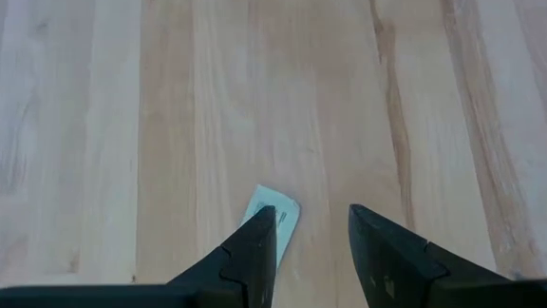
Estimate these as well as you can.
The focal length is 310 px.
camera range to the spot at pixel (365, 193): 19.5 centimeters
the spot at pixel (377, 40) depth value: 21.7 centimeters
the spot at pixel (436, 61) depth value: 20.6 centimeters
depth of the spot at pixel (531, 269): 16.7 centimeters
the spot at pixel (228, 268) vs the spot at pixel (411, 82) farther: the spot at pixel (411, 82)
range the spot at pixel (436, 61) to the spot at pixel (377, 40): 4.2 centimeters
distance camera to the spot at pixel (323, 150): 20.7 centimeters
